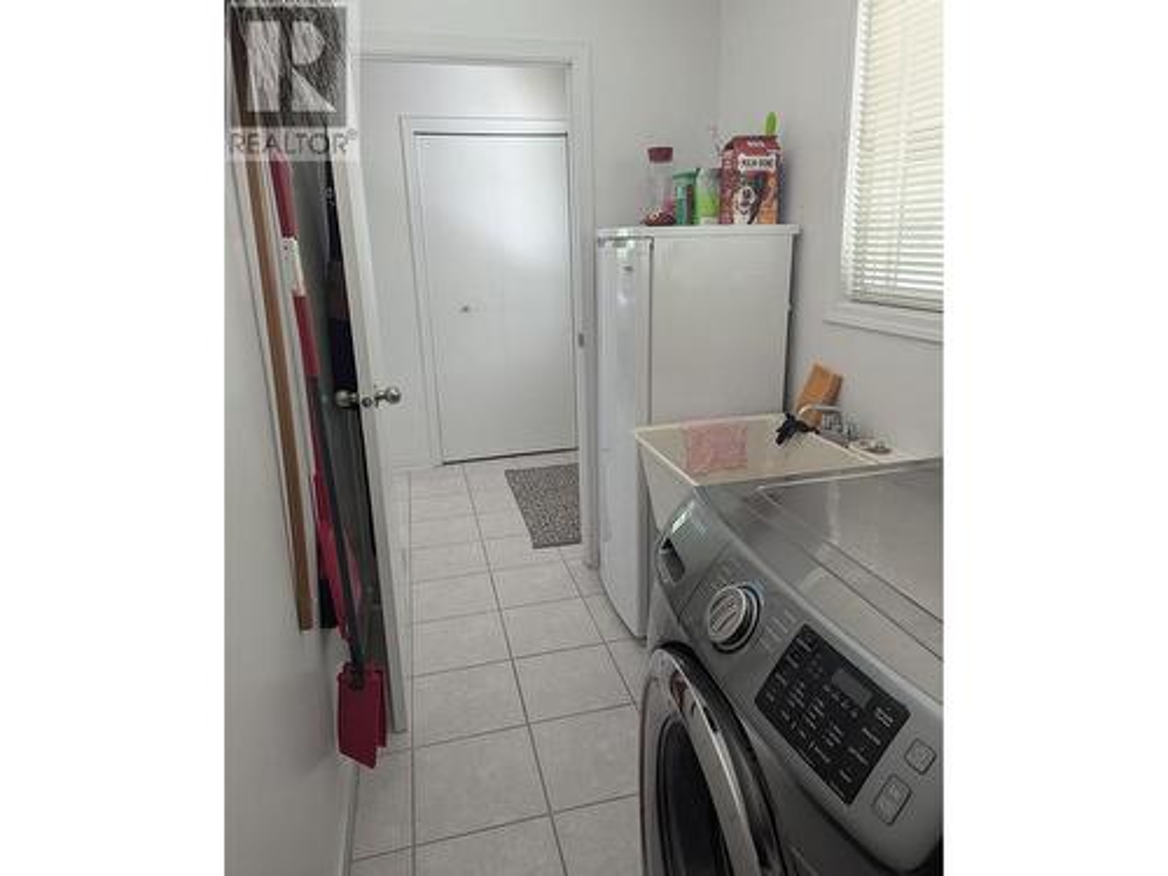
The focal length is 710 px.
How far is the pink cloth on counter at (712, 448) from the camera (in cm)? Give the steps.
Endpoints: (685, 448), (747, 448)
Actual span ≈ 19.0 cm
Span in pixels = 747 - 685 = 62 px
Depth = focal length · actual span / span in pixels = 710 · 19.0 / 62 = 217.6 cm
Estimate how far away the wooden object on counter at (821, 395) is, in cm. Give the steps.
Endpoints: (832, 368), (806, 422)
Actual span ≈ 17.9 cm
Span in pixels = √((832 - 806)² + (422 - 368)²) = 60 px
Depth = focal length · actual span / span in pixels = 710 · 17.9 / 60 = 211.8 cm
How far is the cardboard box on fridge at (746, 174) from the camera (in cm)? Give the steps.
Endpoints: (750, 135), (750, 224)
Actual span ≈ 27.3 cm
Span in pixels = 224 - 135 = 89 px
Depth = focal length · actual span / span in pixels = 710 · 27.3 / 89 = 217.8 cm
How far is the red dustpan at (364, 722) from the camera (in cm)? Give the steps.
Endpoints: (361, 668), (361, 765)
Actual span ≈ 20.9 cm
Span in pixels = 765 - 668 = 97 px
Depth = focal length · actual span / span in pixels = 710 · 20.9 / 97 = 153.0 cm
